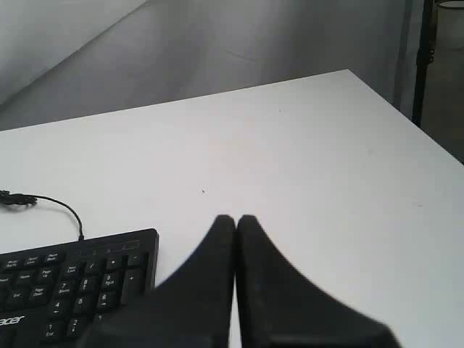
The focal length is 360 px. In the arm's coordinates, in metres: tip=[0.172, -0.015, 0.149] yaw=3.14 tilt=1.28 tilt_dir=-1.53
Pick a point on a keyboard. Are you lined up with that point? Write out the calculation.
Keyboard: pixel (59, 288)
Going straight down, the gripper lands: below the image
Offset right in the image ≈ -0.171 m
Offset up in the image ≈ 0.106 m
Image right, in the arm's axes = (cos(yaw), sin(yaw)) = (cos(3.14), sin(3.14)) = (-1.000, 0.002)
Image up, in the arm's axes = (-sin(yaw), cos(yaw)) = (-0.002, -1.000)
Move = offset right × image right + offset up × image up = -0.171 × (-1.000, 0.002) + 0.106 × (-0.002, -1.000) = (0.171, -0.106) m
Goal = tip + move = (0.172, -0.015) + (0.171, -0.106) = (0.343, -0.121) m
Length of the move = √(0.171² + (-0.106)²) = 0.201 m
Lined up (within 0.02 m)? 0.201 ≥ 0.02, so no
